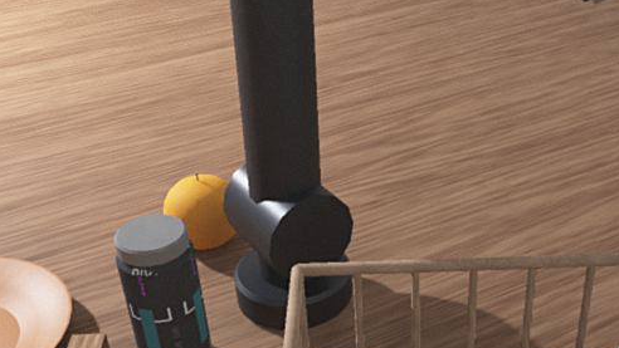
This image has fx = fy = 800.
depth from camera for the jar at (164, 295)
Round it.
63 centimetres
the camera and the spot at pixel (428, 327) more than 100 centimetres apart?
no
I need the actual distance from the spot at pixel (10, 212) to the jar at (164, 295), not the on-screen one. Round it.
39 centimetres
